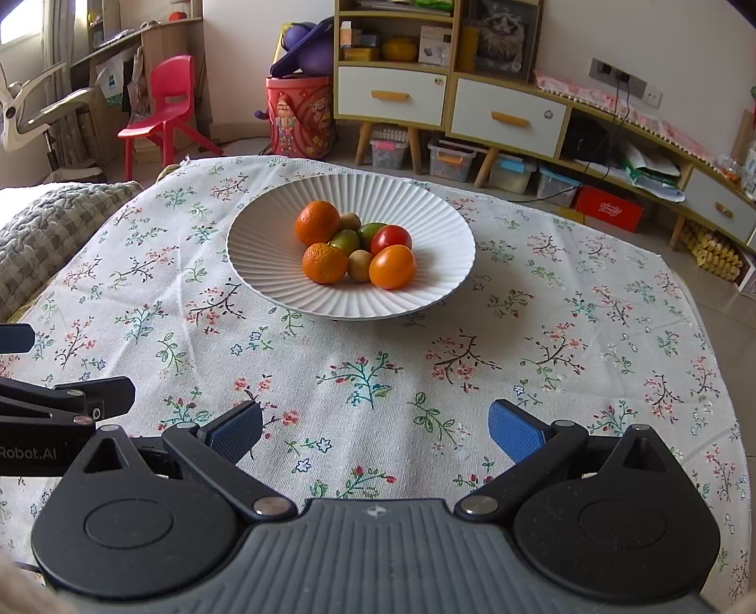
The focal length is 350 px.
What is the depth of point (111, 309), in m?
0.259
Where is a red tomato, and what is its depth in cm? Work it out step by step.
Location: (390, 239)
Endpoints: (371, 242), (409, 234)
Apparent span = √((409 - 371)² + (242 - 234)²) = 39 px
True span ≈ 3.2 cm
Depth = focal length · true span / apparent span = 350 · 3.2 / 39 = 28.7 cm
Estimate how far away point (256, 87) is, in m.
1.264
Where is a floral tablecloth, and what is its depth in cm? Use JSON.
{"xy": [567, 353], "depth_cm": 25.9}
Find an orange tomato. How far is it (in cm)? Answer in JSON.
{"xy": [392, 266], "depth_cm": 25.3}
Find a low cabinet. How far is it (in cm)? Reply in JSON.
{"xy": [473, 104], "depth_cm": 91.7}
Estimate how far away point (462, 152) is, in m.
1.089
